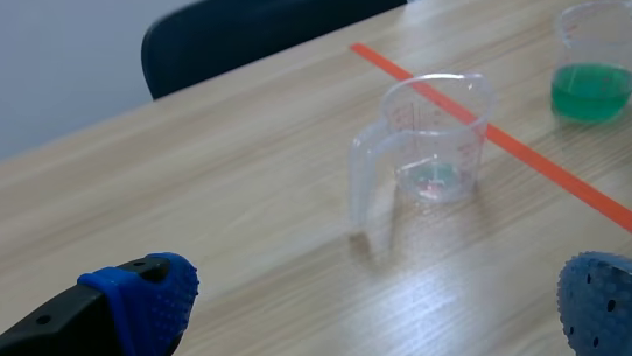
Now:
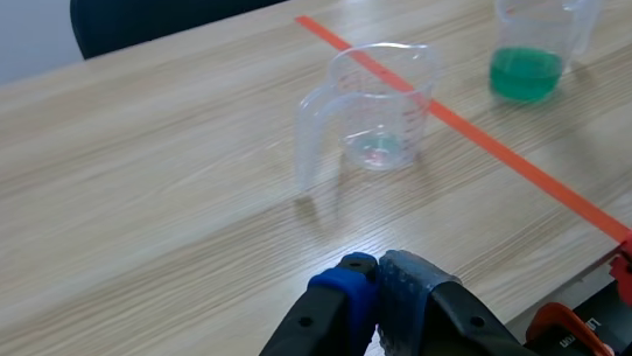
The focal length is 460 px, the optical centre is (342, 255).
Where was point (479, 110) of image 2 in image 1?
[541, 133]
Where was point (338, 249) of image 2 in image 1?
[392, 287]
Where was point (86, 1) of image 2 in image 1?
[156, 45]
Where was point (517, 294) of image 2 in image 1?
hidden
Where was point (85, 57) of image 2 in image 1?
[154, 98]
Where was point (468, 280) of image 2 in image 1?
[529, 322]
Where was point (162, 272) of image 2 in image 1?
[222, 311]
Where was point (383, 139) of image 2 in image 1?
[438, 169]
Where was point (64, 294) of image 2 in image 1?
hidden
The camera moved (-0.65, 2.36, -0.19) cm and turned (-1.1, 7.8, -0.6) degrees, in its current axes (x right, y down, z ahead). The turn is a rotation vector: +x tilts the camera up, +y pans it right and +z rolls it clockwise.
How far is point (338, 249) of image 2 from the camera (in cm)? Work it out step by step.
In image 1: (392, 287)
Lens distortion: small
With the camera's turn undone = (392, 287) rotated by (1.1, -7.8, 0.6) degrees = (329, 278)
Disparity in y = 278 - 249 = 29 px
Pixels from centre = 278 - 255 = 23 px
Depth = (focal length * move down - pixels from centre * move ahead) / disparity = (460 * 2.36 - 23 * (-0.19)) / 29 = (1085.6 - (-4.37)) / 29 = 1089.97 / 29 = 37.6 cm
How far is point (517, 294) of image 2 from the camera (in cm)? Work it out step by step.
In image 1: hidden, so can't triangulate
Estimated depth ~ 33.1 cm
